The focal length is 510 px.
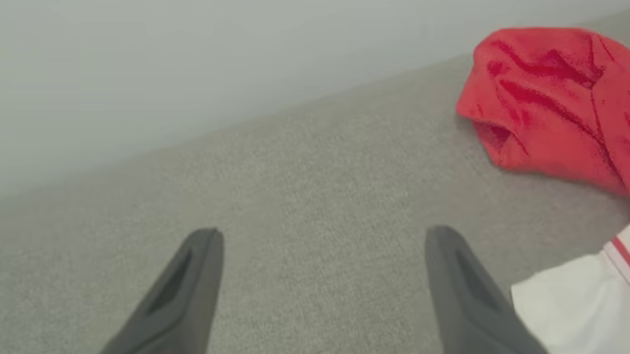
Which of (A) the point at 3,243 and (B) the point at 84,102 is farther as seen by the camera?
(B) the point at 84,102

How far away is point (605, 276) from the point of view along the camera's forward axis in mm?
237

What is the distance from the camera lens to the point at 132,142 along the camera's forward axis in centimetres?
60.6

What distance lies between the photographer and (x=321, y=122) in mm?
416

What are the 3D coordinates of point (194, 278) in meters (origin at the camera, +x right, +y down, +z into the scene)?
(-0.021, 0.018, 0.088)

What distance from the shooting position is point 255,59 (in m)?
0.586

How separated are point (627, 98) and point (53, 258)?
38.2 centimetres

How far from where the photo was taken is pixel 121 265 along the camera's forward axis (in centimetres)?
32.6

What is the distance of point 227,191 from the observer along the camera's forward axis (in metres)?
0.363

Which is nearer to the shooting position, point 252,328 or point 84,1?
point 252,328

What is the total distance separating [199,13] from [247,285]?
0.355m

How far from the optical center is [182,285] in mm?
86

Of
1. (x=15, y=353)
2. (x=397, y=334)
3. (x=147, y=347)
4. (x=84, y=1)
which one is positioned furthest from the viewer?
(x=84, y=1)

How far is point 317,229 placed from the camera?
313 mm

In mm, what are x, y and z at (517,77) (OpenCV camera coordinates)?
(144, -70, 354)

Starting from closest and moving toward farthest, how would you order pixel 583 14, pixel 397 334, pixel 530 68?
pixel 397 334
pixel 530 68
pixel 583 14

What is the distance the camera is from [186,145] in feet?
1.433

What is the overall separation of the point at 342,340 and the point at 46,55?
17.64 inches

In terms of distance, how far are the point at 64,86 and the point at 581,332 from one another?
533 mm

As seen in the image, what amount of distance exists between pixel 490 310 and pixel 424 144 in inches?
11.19

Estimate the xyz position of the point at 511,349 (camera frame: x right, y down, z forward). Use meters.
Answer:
(0.030, 0.026, 0.074)

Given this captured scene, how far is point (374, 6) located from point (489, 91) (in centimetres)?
27.7

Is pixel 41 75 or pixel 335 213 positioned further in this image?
pixel 41 75
